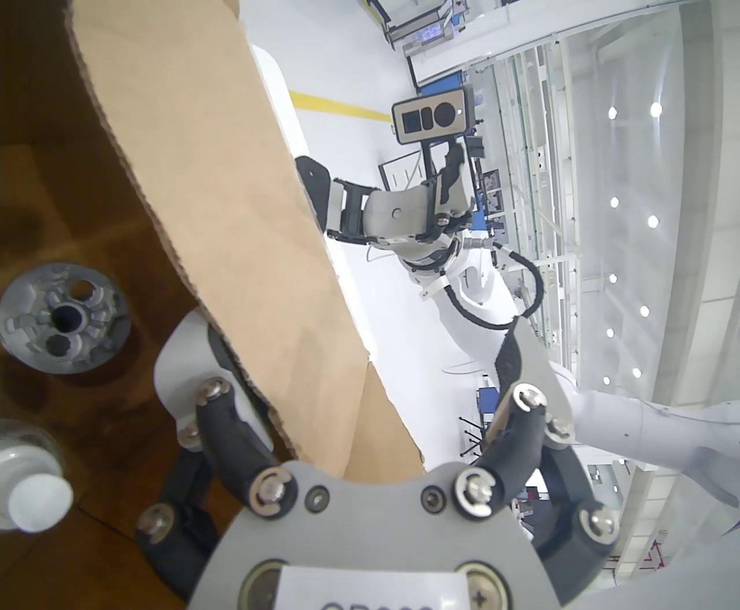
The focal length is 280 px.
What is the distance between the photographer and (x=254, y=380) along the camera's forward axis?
97 millimetres

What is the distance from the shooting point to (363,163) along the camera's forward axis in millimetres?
2546

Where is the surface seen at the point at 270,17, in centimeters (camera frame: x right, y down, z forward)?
(-64.1, -173.8, 153.9)

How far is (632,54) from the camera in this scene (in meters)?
3.707

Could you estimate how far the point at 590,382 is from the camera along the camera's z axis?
20.568ft

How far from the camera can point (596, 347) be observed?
605.6 centimetres

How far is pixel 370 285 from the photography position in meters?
2.362

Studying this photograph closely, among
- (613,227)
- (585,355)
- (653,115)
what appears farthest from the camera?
(585,355)

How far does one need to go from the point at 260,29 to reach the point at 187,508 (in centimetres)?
221.1

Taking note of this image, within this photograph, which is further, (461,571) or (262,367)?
(262,367)

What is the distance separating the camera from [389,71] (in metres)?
3.505

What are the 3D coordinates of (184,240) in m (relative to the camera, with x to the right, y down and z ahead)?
(-0.063, -0.021, 0.088)

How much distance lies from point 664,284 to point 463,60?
16.355 feet

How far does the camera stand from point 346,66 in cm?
242.6

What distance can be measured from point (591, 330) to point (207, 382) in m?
7.656

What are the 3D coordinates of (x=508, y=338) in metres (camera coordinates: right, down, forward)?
(0.053, 0.013, 0.110)

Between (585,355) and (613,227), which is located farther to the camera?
(585,355)

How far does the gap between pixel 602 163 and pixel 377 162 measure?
187.01 inches

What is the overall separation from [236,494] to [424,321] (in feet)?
11.419

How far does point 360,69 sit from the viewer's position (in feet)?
8.816

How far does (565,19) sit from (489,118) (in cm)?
192.2

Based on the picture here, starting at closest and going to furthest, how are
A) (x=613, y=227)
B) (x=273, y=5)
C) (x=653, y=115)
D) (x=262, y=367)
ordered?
(x=262, y=367) → (x=273, y=5) → (x=653, y=115) → (x=613, y=227)

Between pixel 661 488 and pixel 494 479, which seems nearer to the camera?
pixel 494 479
